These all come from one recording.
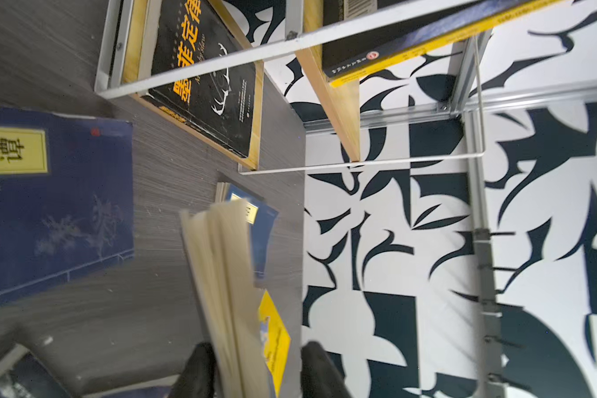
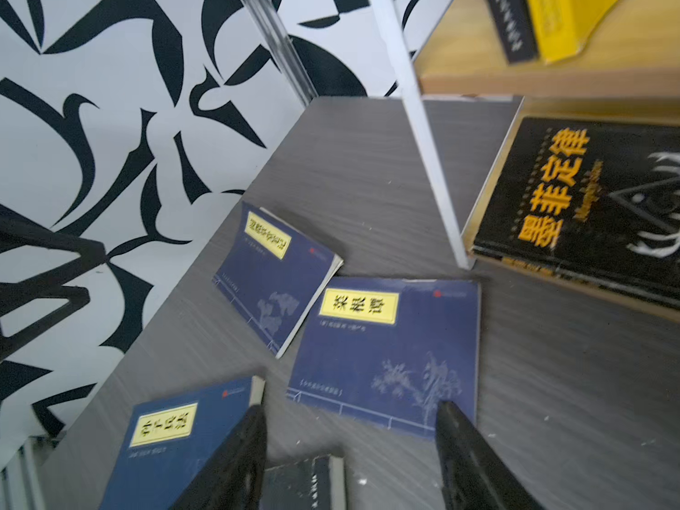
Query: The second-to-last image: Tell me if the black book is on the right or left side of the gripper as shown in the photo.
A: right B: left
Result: B: left
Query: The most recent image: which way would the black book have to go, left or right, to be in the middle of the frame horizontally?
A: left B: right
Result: A: left
